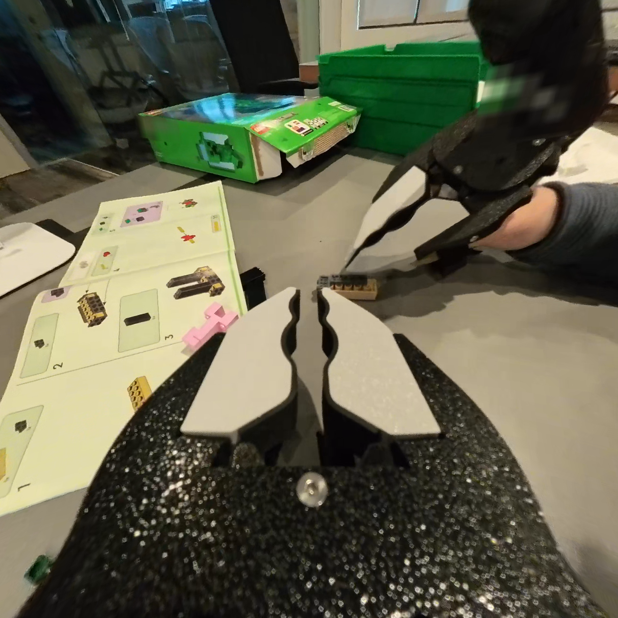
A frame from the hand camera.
distance camera the point at (325, 98)
A) 38 in B) 80 in C) 18 in D) 169 in
C)
how far the point at (123, 247) from the point at (215, 397)
A) 19 in B) 12 in C) 30 in
B)
How far off is the point at (123, 247) from whoever took this picture?
A) 12 in B) 18 in C) 28 in
A)
please estimate depth for the point at (123, 154)
A) 107 in B) 66 in C) 173 in D) 41 in
A)
Can you tell how far the point at (215, 397) is from the camera?
A) 2 in B) 3 in
B)
Which of the point at (518, 382) and the point at (120, 128) is at the greater distance from the camera?
A) the point at (120, 128) B) the point at (518, 382)
A)
Tell me the distance from the camera to the point at (556, 258).
A) 16 in B) 8 in
B)
